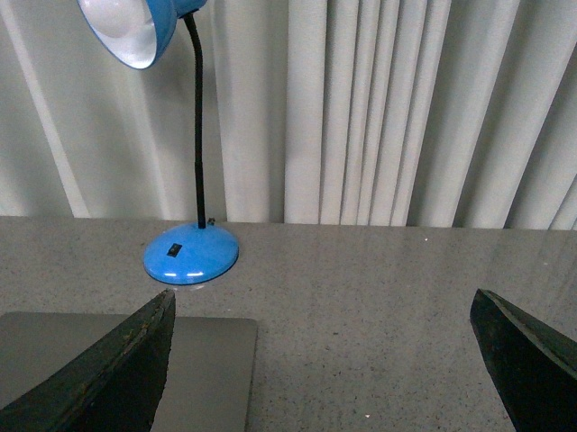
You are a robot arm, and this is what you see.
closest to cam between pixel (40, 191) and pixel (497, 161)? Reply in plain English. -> Looks like pixel (497, 161).
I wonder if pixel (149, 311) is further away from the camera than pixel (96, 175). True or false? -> False.
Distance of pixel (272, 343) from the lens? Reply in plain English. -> It's 40.5 cm away.
